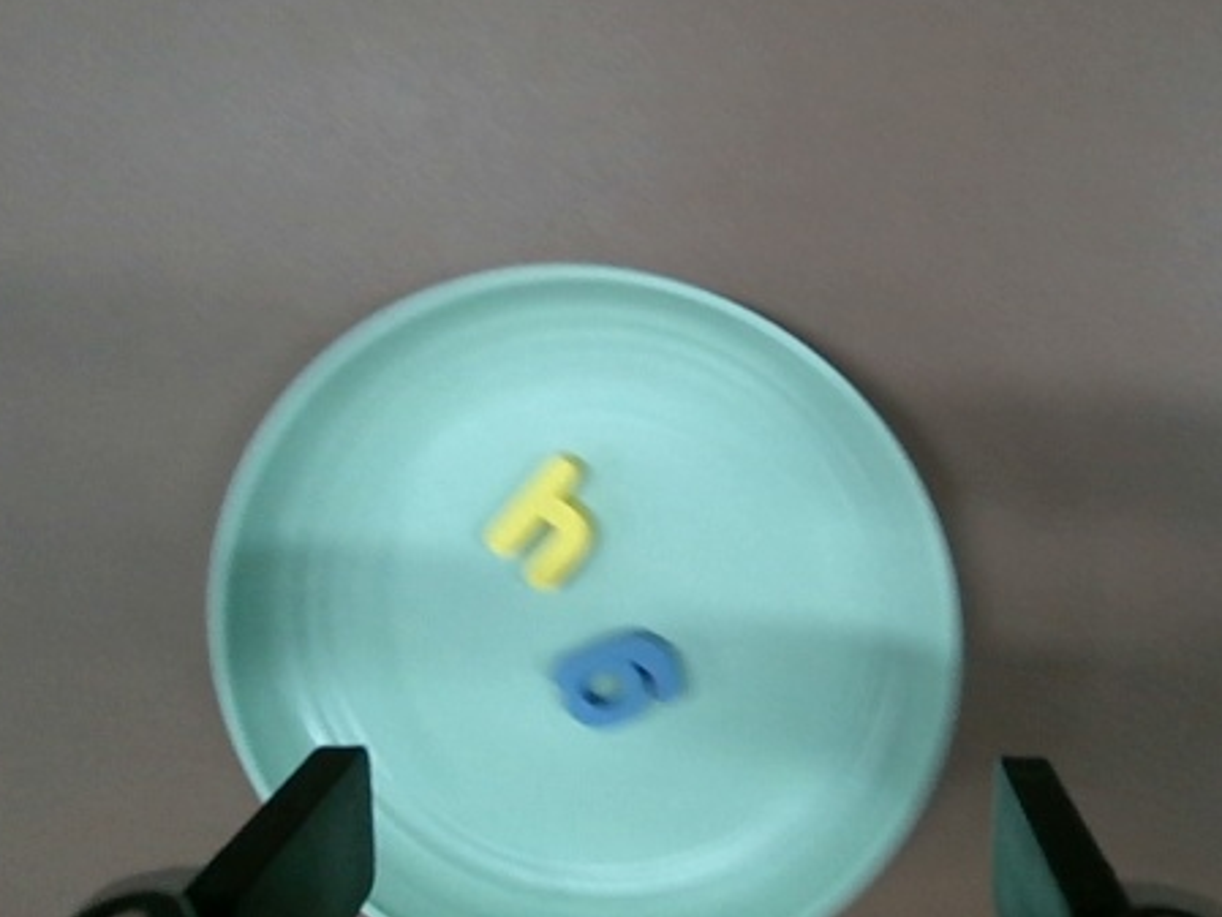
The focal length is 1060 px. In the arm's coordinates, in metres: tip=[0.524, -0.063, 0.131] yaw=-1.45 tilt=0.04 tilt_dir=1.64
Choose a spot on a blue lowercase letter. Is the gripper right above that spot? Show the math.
Blue lowercase letter: pixel (616, 676)
Going straight down, the gripper lands at: (733, 588)
Error right in the image ~ -0.033 m
Error up in the image ~ -0.024 m
Image right, in the arm's axes = (cos(yaw), sin(yaw)) = (cos(-1.45), sin(-1.45)) = (0.121, -0.993)
Image up, in the arm's axes = (-sin(yaw), cos(yaw)) = (0.993, 0.121)
Move = error right * image right + error up * image up = -0.033 * (0.121, -0.993) + (-0.024) * (0.993, 0.121) = (-0.028, 0.030) m
Target = tip + move = (0.524, -0.063) + (-0.028, 0.030) = (0.496, -0.033) m
Distance to move = sqrt((-0.028)**2 + 0.030**2) = 0.041 m
Lined up (within 0.02 m)? 0.041 >= 0.02, so no
